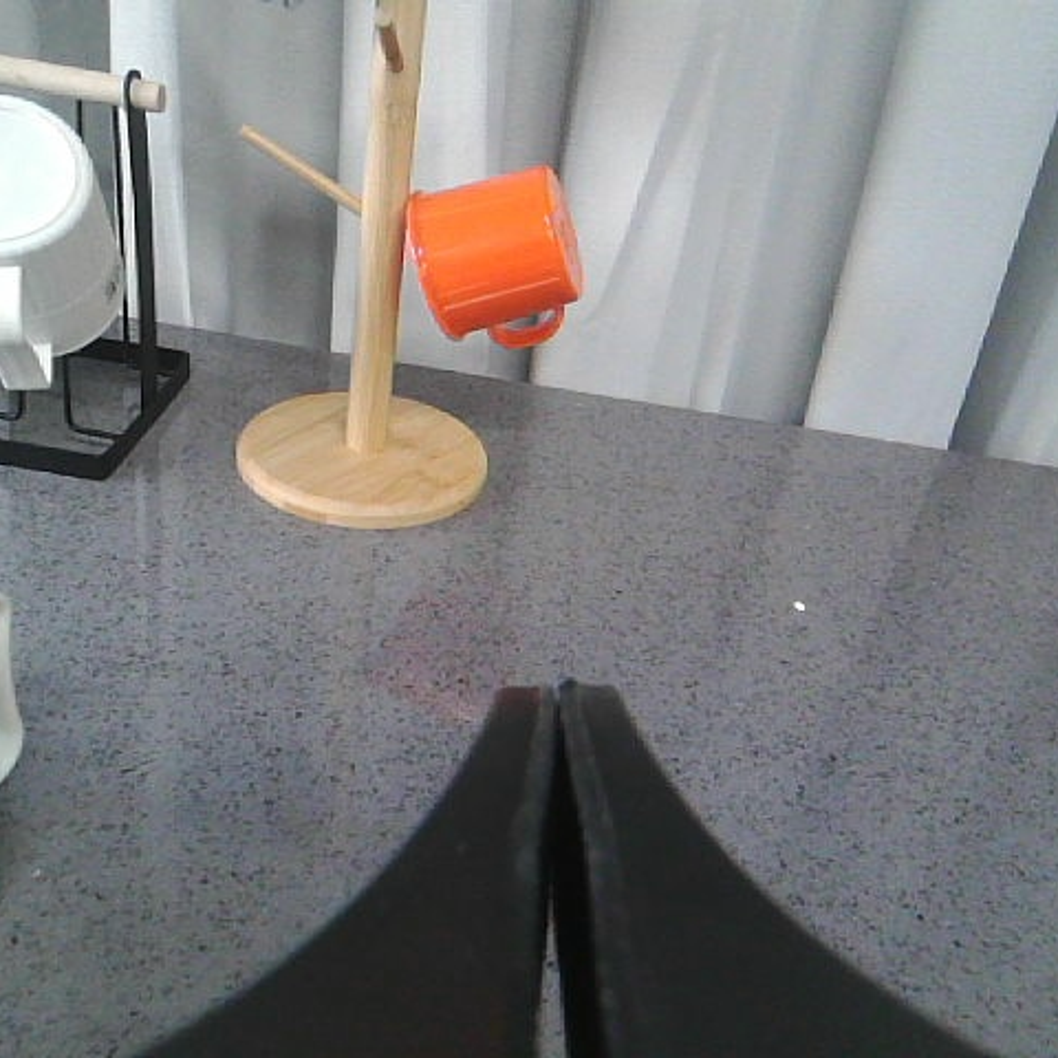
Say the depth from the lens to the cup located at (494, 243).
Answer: ~50.8 cm
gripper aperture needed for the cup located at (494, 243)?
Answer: ~7.6 cm
